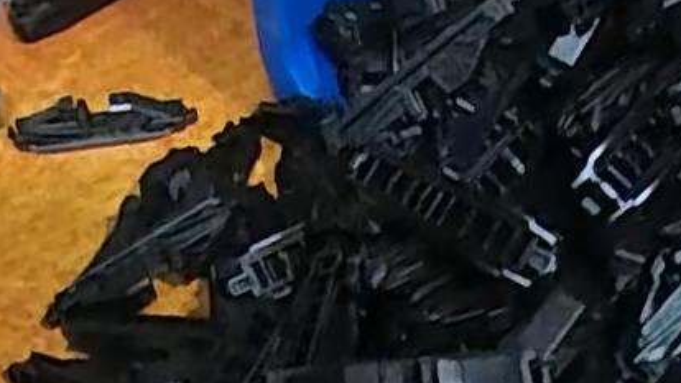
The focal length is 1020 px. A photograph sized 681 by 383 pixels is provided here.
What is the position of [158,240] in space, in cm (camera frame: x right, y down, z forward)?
(-6.7, 1.8, 37.6)

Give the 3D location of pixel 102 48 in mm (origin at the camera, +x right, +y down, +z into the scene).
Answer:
(-120, -72, 509)

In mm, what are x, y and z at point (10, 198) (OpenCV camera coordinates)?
(-140, 3, 432)

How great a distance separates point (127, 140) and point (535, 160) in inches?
7.44

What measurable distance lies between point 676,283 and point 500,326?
0.051m

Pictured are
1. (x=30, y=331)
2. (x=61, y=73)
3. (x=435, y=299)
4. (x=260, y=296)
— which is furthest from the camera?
(x=61, y=73)

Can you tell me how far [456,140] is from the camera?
1.105 feet

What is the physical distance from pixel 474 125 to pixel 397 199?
44 millimetres

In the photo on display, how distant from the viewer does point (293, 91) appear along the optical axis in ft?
1.423

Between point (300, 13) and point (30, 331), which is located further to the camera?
point (300, 13)

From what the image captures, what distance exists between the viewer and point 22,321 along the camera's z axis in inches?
14.95

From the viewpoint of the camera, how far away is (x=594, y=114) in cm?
32.7

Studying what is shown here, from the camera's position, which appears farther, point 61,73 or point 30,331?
point 61,73

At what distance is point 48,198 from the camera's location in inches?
16.99

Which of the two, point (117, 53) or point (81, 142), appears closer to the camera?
point (81, 142)

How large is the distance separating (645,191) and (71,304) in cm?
20.1

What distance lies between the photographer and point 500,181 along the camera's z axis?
0.345 m

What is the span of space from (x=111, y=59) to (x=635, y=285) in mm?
306

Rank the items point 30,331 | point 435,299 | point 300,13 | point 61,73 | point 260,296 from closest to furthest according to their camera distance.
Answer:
point 435,299 < point 260,296 < point 30,331 < point 300,13 < point 61,73

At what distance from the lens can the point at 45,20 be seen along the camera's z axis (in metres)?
0.536

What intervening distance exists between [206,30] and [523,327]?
278mm

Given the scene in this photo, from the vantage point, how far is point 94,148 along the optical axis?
0.452m

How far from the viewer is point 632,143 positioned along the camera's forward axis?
0.302 metres
